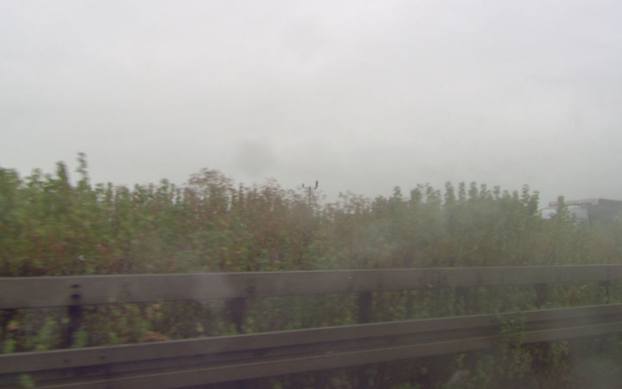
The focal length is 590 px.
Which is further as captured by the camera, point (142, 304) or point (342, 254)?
point (342, 254)

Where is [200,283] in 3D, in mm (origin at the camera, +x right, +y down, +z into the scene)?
(-800, 614, 4201)

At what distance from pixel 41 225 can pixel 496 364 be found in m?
4.26

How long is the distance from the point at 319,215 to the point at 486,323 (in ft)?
6.90

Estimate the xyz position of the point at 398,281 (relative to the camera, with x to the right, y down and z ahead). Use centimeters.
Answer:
(76, 76, 551)

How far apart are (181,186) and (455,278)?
3.05 metres

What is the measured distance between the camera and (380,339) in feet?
16.4

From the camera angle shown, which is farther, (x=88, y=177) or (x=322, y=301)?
(x=322, y=301)

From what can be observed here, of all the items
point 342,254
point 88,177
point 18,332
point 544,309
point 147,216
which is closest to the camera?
point 18,332

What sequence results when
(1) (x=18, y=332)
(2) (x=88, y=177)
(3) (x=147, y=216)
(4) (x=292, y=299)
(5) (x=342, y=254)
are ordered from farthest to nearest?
(5) (x=342, y=254)
(4) (x=292, y=299)
(3) (x=147, y=216)
(2) (x=88, y=177)
(1) (x=18, y=332)

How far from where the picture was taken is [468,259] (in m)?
6.54

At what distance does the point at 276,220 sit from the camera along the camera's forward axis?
567 centimetres

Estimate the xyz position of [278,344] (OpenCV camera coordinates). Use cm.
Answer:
(-24, 104, 428)

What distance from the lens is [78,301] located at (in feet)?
11.7

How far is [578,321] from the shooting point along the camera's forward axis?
6918 mm

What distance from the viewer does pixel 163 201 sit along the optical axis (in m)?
4.30

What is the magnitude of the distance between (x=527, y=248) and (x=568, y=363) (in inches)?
47.8

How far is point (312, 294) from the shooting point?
5.11 m

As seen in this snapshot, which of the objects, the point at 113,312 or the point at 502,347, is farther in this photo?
the point at 502,347

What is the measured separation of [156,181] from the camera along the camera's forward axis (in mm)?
4369

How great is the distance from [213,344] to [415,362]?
82.4 inches

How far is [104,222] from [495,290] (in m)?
4.30

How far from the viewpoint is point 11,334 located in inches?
136
